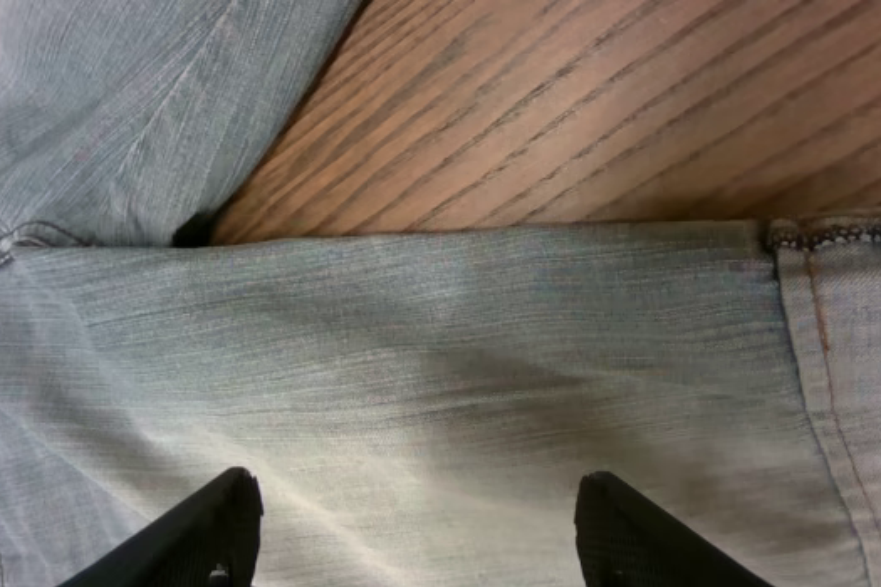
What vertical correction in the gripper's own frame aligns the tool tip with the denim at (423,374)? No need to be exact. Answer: down by 0.03 m
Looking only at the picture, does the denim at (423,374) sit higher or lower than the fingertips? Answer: higher
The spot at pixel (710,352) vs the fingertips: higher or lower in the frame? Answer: higher
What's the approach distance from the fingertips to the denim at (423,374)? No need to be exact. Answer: 0.09 m
